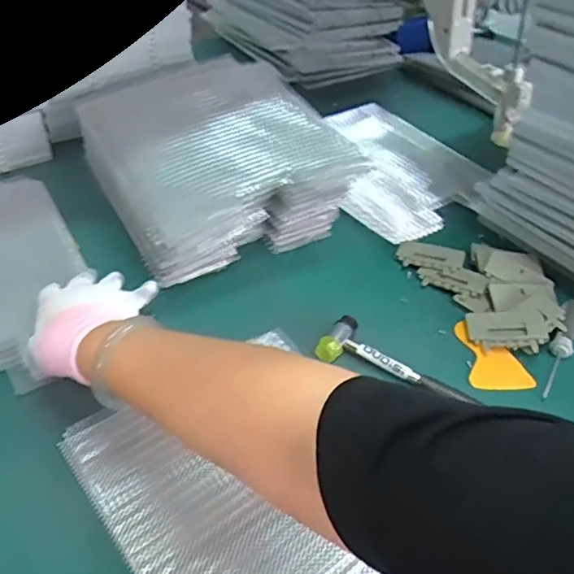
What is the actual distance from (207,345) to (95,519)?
7.83 inches

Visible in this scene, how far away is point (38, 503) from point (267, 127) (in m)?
0.487

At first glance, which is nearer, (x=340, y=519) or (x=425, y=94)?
(x=340, y=519)

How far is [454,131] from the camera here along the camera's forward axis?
0.951m

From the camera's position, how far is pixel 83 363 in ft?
1.480

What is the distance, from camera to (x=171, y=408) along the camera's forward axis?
0.385 metres

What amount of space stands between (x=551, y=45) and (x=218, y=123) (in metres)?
0.392

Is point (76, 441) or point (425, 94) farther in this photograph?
point (425, 94)

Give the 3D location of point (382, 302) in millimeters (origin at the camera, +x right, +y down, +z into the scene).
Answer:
(120, 19, 706)

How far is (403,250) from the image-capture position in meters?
0.754

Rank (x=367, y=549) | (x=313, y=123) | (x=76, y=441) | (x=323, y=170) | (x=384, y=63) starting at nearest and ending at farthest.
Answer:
(x=367, y=549) < (x=76, y=441) < (x=323, y=170) < (x=313, y=123) < (x=384, y=63)

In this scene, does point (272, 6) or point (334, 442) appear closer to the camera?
point (334, 442)

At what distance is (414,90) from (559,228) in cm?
56.7

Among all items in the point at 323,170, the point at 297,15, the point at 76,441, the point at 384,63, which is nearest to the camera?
the point at 76,441

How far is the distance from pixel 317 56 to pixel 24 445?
0.862 m

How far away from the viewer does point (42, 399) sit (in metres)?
0.541

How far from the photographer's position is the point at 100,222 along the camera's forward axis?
77.2cm

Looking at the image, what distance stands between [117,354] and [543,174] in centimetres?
54.1

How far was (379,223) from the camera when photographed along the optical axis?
0.787 meters

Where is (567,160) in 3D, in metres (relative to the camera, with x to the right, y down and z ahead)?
(0.324, -0.146, 0.649)

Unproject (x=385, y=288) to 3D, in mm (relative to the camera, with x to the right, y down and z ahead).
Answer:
(126, 2, 719)

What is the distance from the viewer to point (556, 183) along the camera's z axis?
674 millimetres

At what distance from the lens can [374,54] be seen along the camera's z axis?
118.6cm
